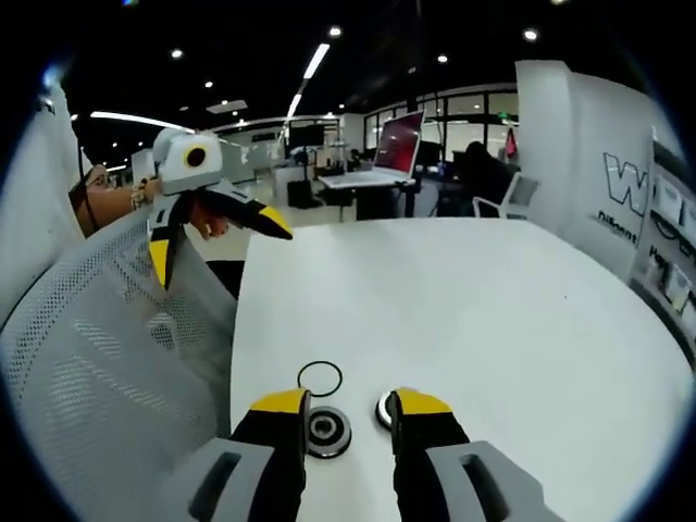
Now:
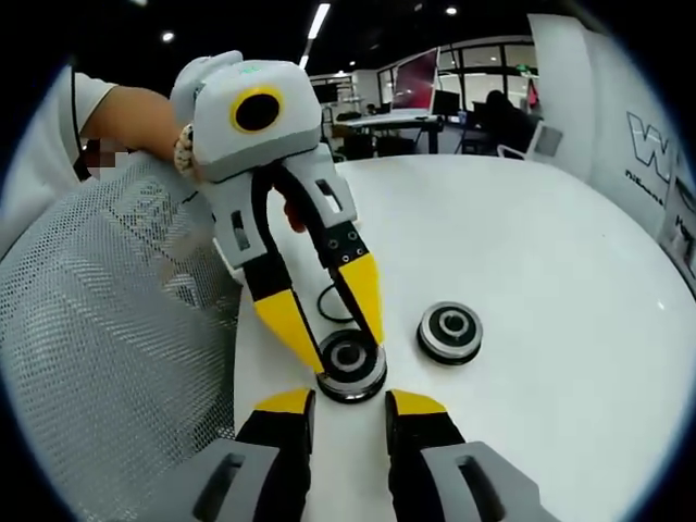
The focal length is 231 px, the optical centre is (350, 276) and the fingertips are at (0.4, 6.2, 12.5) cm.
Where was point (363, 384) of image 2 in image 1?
[334, 448]
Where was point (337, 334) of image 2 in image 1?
[314, 410]
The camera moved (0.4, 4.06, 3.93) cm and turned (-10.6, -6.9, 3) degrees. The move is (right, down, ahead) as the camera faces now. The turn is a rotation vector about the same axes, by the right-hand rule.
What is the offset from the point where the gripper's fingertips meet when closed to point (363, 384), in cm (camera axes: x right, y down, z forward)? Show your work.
Match in image 1: (334, 448)
Lens distortion: too large to triangulate
Depth by eye ≈ 11.3 cm
Right of the camera ≈ 0.7 cm
Down from the camera ≈ 5.7 cm
Offset = (right, down, depth) − fingertips = (0.7, 5.7, 11.3) − (0.4, 6.2, 12.5) = (0.3, -0.5, -1.2) cm
Is that point where the fingertips would close? yes
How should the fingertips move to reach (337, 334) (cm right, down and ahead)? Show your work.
Match in image 1: (314, 410)
Lens distortion: too large to triangulate
Depth by eye ≈ 13.8 cm
Right of the camera = (x − centre x) × depth / focal length = (337 − 350) × 13.8 / 231 = -0.8 cm
Down from the camera = (y − centre y) × depth / focal length = (334 − 276) × 13.8 / 231 = 3.5 cm
Offset = (right, down, depth) − fingertips = (-0.8, 3.5, 13.8) − (0.4, 6.2, 12.5) = (-1.2, -2.7, 1.3) cm
Is that point where the fingertips would close? no
